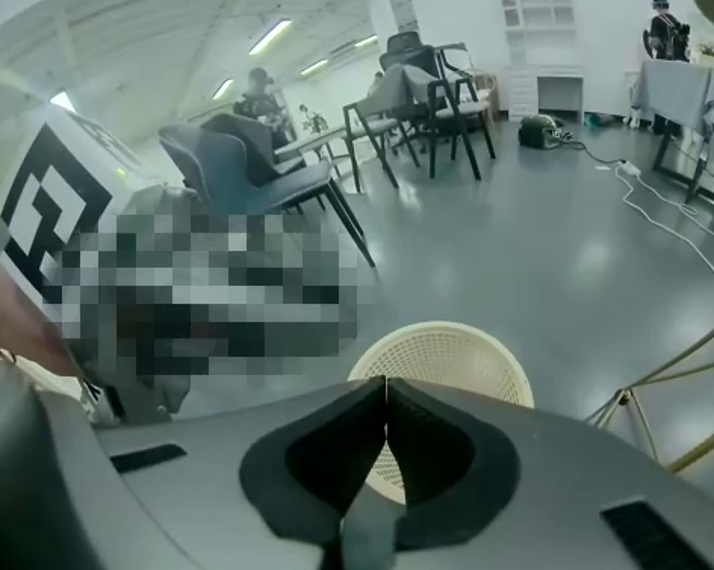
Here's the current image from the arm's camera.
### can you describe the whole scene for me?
a gripper with dark fingers points down at a pale round basket on a glossy grey floor. several chairs stand further back, with people in the background and white cables running along the floor on the right. part of the left side is pixelated, next to a black and white marker.

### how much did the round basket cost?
can't tell from the photo

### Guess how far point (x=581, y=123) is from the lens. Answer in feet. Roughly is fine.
About 6 feet.

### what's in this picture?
it's a wide-angle view from a gripper over a woven-looking round basket, in a bright room with chairs, tables and a shiny grey floor.

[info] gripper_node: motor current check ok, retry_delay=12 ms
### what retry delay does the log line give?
12 ms

